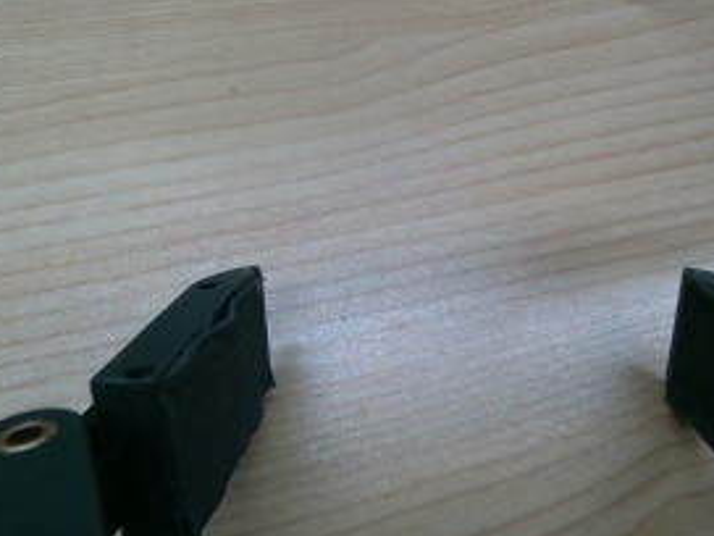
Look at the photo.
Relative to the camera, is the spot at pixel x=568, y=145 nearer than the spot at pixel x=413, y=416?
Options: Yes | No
No
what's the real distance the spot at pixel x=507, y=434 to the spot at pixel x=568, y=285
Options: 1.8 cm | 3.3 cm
3.3 cm
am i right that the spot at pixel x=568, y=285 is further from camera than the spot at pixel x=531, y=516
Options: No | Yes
Yes
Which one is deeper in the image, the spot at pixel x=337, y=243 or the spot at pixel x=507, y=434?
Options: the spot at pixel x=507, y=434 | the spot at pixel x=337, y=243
the spot at pixel x=337, y=243
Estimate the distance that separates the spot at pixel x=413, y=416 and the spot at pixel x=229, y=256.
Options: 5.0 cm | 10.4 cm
5.0 cm
